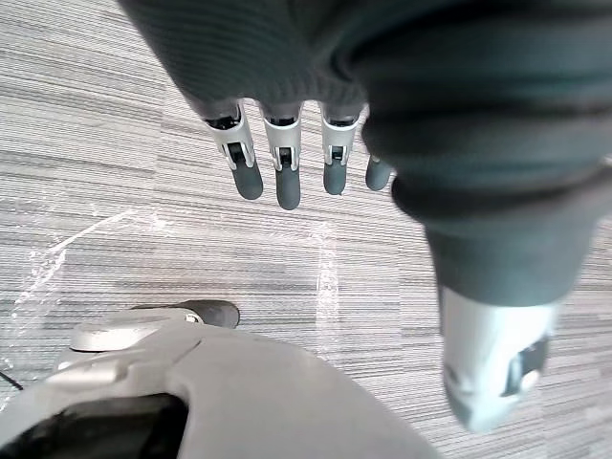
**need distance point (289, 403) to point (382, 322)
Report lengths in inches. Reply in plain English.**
roughly 23.4 inches

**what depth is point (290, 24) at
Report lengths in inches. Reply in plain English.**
That's 2.4 inches.

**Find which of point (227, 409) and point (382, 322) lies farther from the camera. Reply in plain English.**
Point (382, 322) is deeper.

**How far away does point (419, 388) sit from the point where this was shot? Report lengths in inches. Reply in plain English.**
Point (419, 388) sits about 25.9 inches away.

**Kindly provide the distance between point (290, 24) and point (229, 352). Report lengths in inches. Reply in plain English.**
About 4.6 inches, straight-line.

